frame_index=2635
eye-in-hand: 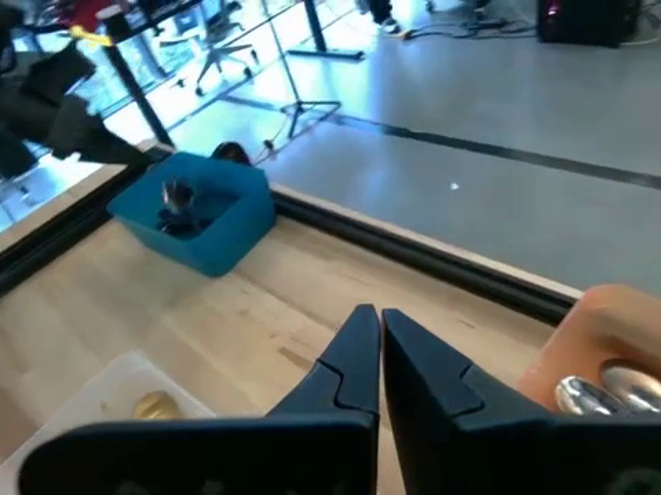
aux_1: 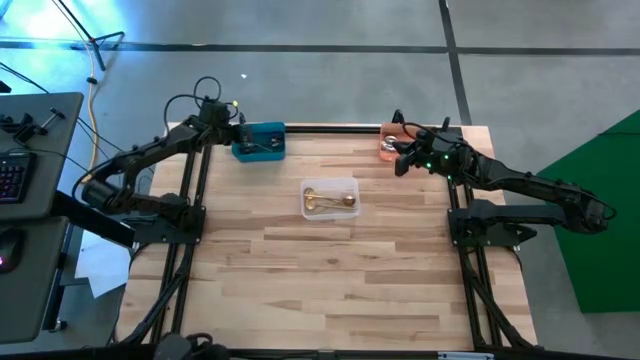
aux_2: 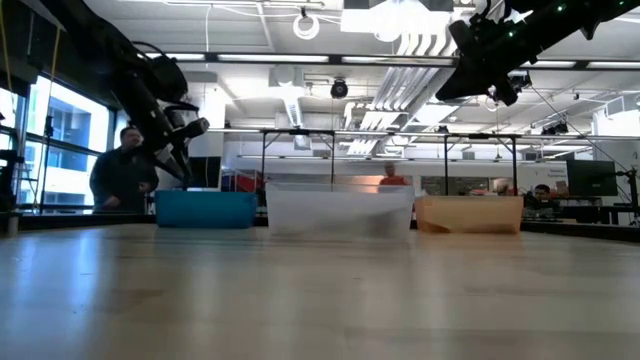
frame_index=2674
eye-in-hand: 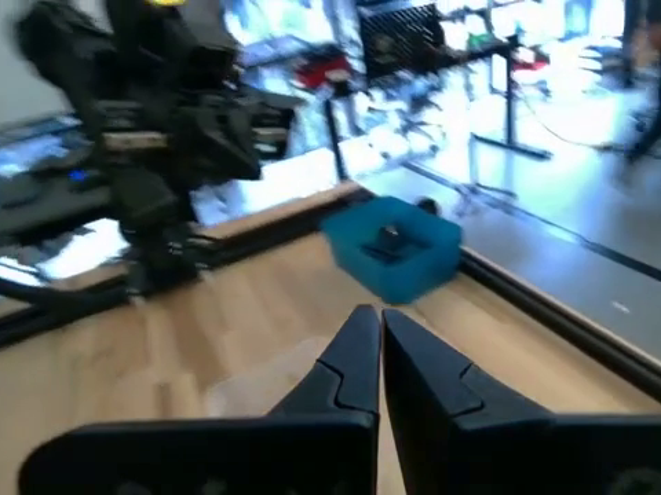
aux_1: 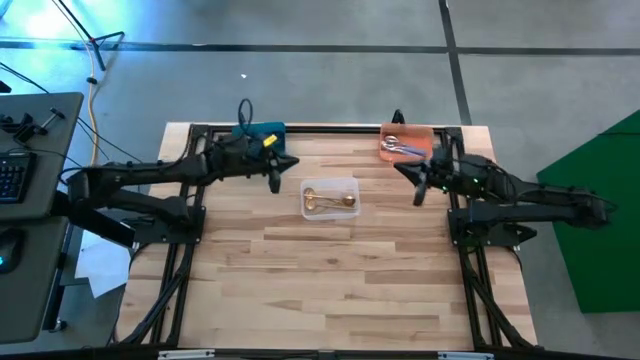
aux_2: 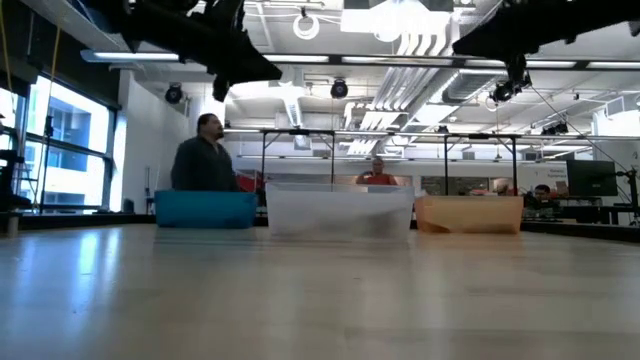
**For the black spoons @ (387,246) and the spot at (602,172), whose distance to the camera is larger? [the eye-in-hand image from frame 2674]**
The spot at (602,172) is deeper.

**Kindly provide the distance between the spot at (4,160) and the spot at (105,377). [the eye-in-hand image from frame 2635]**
Roughly 3.200 m in a straight line.

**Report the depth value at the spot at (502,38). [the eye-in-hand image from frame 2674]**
2.690 m, roughly.

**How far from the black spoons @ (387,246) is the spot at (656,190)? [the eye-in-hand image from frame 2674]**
Roughly 2.425 m in a straight line.

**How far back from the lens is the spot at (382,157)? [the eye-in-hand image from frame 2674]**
I'd estimate 3.692 m.

